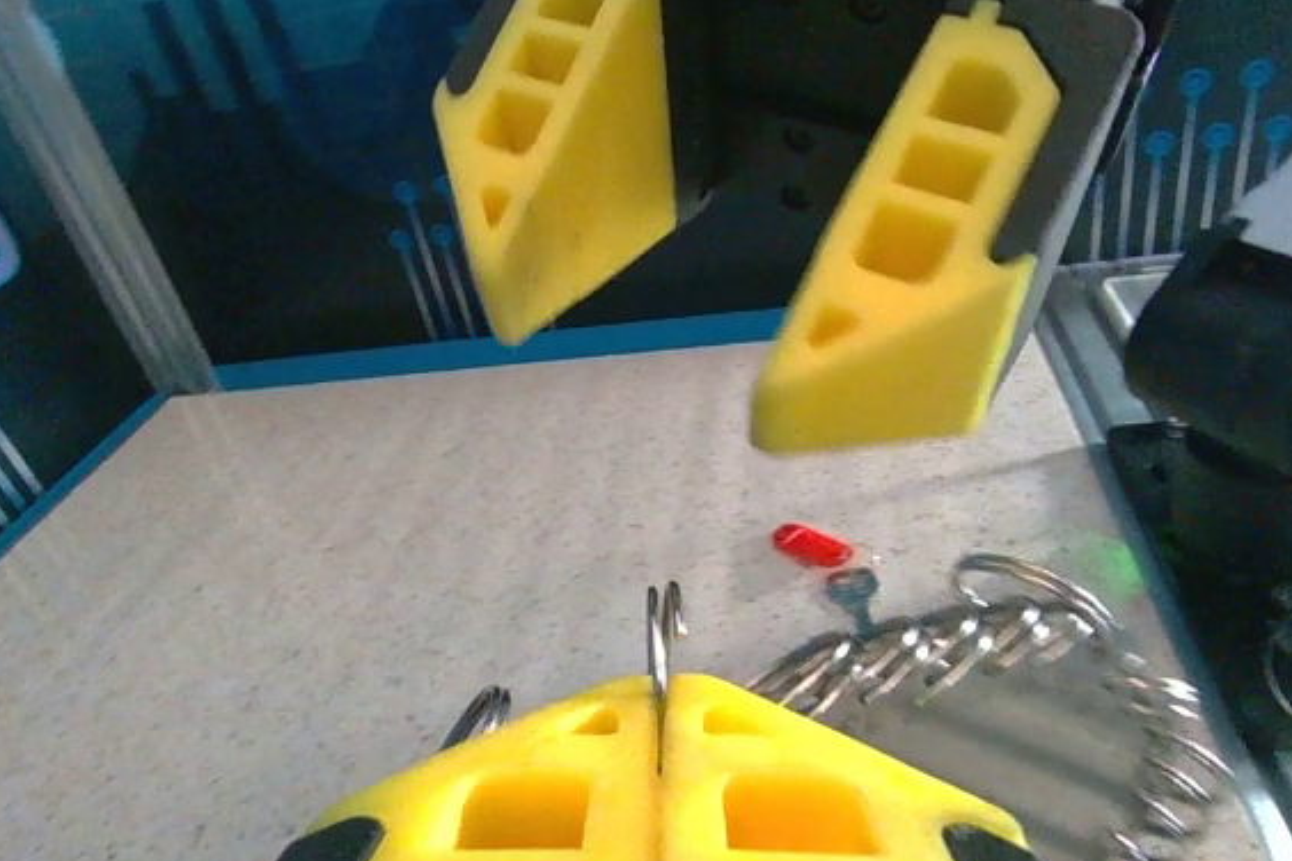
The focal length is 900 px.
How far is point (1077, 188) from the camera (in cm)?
11.4
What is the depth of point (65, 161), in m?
0.713
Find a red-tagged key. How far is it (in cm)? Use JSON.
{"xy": [814, 548], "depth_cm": 46.1}
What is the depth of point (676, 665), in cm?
41.9
